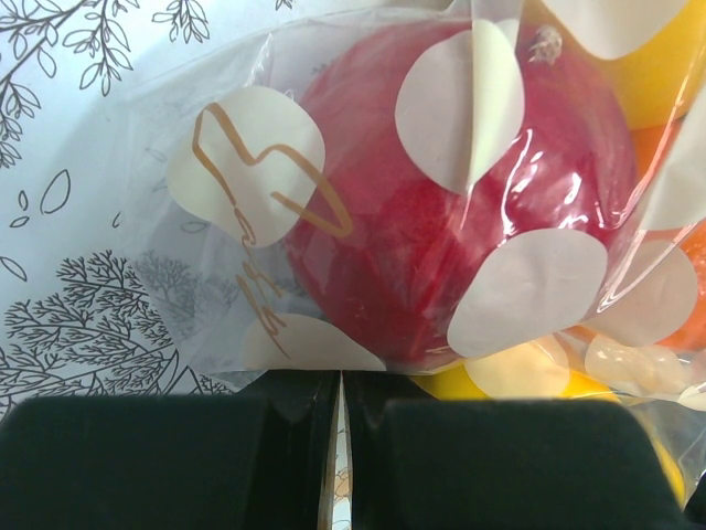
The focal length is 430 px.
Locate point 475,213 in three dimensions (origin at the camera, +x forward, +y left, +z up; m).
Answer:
(0.075, -0.023, 0.010)

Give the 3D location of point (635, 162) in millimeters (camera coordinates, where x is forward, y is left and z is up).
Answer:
(81, -55, 20)

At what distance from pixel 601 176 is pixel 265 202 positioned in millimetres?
62

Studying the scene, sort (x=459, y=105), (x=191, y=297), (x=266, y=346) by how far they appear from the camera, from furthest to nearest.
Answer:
(x=191, y=297)
(x=266, y=346)
(x=459, y=105)

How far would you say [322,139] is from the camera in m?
0.08

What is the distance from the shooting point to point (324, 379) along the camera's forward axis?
8.9 centimetres

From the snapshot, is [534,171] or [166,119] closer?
[534,171]

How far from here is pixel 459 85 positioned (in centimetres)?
7.1

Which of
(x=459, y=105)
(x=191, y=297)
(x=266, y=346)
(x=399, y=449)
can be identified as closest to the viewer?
(x=399, y=449)

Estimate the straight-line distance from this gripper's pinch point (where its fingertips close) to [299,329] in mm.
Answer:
57

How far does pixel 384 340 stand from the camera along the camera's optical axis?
88 mm

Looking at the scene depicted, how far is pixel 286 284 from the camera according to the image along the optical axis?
0.09 meters

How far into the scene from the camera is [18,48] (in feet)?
0.28

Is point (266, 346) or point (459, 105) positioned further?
point (266, 346)

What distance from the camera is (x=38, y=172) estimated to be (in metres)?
0.10

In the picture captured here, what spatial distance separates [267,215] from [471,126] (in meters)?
0.04

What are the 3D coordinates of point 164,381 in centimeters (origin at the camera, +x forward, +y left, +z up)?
(13.2, 5.5, -3.4)

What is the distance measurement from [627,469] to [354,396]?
0.173 ft

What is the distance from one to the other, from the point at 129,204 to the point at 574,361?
4.64 inches

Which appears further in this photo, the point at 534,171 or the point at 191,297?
the point at 191,297

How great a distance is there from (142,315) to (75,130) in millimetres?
50

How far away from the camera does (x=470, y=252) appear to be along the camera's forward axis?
7.7 centimetres

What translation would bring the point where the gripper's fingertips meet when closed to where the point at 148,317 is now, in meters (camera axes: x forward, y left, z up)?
(-0.028, 0.054, 0.004)

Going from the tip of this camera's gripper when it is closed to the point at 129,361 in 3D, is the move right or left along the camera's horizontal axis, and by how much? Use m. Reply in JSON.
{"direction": "left", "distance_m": 0.061}

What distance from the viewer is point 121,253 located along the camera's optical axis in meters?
0.11

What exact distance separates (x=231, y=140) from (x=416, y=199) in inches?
1.43
